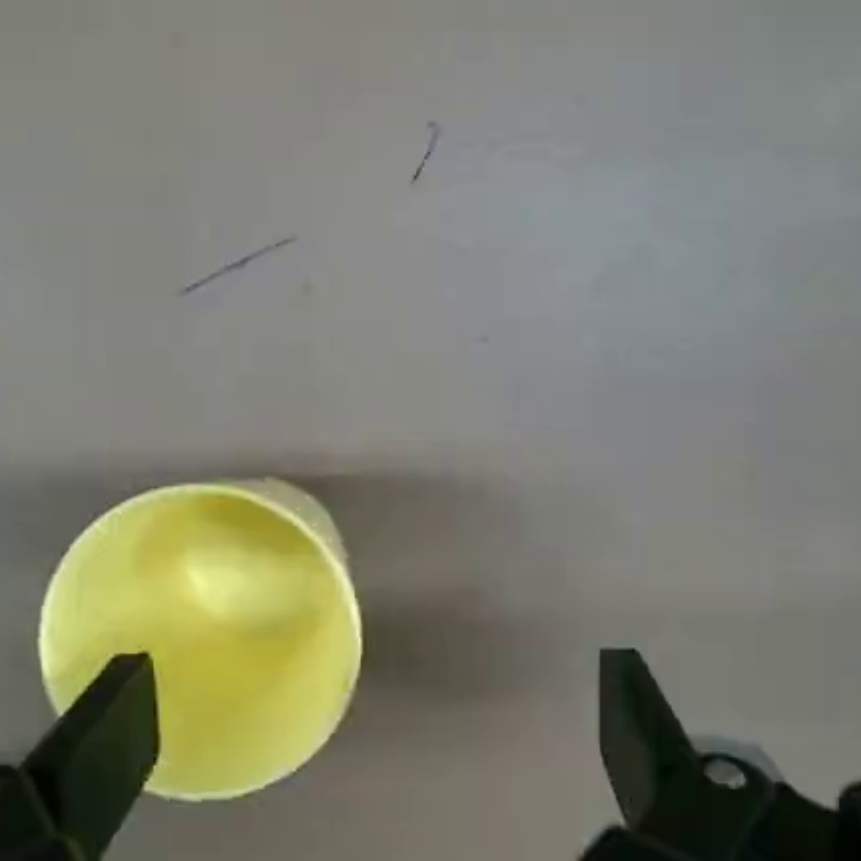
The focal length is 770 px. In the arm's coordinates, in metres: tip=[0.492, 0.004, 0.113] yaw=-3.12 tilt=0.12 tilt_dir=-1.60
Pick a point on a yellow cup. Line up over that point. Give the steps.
Yellow cup: pixel (204, 630)
Going straight down, the gripper lands at: (401, 547)
Error right in the picture ≈ -0.065 m
Error up in the picture ≈ -0.024 m
Picture right, in the arm's axes = (cos(yaw), sin(yaw)) = (cos(-3.12), sin(-3.12)) = (-1.000, -0.022)
Picture up, in the arm's axes = (-sin(yaw), cos(yaw)) = (0.022, -1.000)
Move = error right × picture right + error up × picture up = -0.065 × (-1.000, -0.022) + (-0.024) × (0.022, -1.000) = (0.064, 0.025) m
Target = tip + move = (0.492, 0.004) + (0.064, 0.025) = (0.556, 0.029) m
Length of the move = √(0.064² + 0.025²) = 0.069 m
Lined up before the move (within 0.02 m)? 0.069 ≥ 0.02, so no
